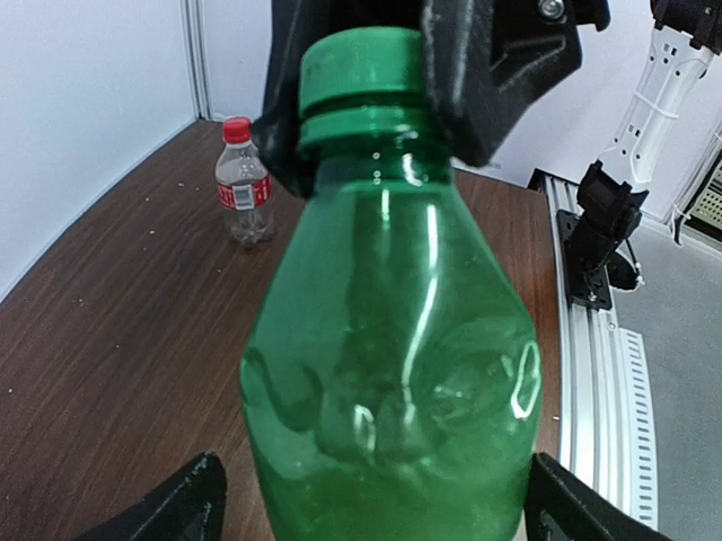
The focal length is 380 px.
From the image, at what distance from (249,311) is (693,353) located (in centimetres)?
58.9

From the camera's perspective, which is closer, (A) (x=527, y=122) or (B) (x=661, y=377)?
(B) (x=661, y=377)

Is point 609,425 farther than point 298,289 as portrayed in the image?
Yes

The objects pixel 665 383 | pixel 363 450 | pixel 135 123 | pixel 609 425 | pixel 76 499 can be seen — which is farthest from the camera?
pixel 135 123

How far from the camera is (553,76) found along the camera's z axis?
0.257ft

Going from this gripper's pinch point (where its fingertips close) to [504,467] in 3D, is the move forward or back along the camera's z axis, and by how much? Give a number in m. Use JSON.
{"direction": "back", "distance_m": 0.031}

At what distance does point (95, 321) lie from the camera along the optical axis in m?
0.36

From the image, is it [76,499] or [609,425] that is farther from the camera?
[609,425]

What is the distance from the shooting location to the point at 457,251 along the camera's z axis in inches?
2.37

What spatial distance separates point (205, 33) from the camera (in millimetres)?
609

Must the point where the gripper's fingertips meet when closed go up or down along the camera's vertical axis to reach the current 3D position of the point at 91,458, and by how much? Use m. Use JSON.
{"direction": "down", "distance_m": 0.110}

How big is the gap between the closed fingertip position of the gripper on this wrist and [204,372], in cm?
29.6

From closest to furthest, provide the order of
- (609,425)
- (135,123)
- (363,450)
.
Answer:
(363,450)
(609,425)
(135,123)

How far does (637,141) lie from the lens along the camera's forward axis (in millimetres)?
332

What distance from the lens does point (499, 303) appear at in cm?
6.3

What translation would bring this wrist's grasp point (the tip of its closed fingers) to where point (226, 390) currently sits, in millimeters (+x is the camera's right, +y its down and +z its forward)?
(-137, 48, 235)

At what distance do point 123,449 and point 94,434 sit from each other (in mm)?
38

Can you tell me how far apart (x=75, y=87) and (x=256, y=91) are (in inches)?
14.42

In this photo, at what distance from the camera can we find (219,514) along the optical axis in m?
0.09

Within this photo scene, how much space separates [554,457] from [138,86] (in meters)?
0.82

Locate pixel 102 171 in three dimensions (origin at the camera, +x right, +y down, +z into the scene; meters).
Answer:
(-0.456, -0.188, 0.515)

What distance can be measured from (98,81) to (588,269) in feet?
2.62

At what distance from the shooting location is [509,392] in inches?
2.42

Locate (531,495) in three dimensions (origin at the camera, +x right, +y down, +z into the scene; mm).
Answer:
(42, 56, 83)

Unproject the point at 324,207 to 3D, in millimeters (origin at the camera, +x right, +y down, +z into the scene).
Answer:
(-8, -12, 62)

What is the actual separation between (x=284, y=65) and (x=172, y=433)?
331 millimetres

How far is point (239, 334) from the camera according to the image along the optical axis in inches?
14.61
